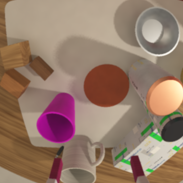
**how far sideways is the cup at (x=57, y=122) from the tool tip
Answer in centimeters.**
left 7.8 cm

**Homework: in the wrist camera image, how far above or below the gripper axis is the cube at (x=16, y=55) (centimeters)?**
up 8.5 cm

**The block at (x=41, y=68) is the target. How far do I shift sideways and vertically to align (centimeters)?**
left 10.5 cm, then up 5.3 cm

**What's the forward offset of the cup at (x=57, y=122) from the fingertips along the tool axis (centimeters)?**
about 16.4 cm

